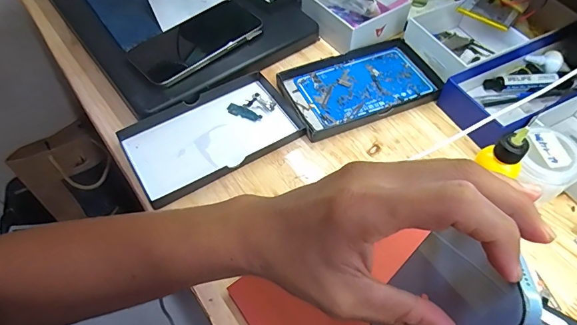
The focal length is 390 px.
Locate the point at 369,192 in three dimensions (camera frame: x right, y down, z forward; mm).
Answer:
(35, 13, 168)

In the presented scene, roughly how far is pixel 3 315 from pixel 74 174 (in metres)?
0.623

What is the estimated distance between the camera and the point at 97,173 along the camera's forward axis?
850mm

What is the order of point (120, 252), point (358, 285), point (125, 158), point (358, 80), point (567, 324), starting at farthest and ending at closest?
point (358, 80) > point (125, 158) > point (567, 324) > point (120, 252) > point (358, 285)

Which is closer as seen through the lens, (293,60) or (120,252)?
(120,252)

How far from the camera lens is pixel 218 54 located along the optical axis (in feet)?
1.501

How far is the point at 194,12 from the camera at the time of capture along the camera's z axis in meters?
0.495

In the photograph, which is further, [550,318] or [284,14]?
[284,14]

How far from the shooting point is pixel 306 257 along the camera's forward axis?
190mm

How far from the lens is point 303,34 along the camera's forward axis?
19.80 inches

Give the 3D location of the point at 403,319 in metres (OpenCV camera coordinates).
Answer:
(0.055, 0.075, 0.184)

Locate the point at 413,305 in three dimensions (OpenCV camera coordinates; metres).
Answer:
(0.059, 0.068, 0.184)

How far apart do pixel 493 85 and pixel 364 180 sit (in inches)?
14.29

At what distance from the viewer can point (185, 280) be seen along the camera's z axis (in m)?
0.249

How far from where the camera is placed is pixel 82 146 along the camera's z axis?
817 millimetres

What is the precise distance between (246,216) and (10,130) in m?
0.962

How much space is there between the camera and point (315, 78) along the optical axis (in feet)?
1.527

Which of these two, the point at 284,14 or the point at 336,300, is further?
the point at 284,14

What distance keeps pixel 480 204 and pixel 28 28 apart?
0.869 metres

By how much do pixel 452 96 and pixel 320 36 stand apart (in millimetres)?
189

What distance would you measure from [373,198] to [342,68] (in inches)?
13.29

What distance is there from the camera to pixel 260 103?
17.71 inches

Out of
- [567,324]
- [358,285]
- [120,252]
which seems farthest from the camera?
[567,324]
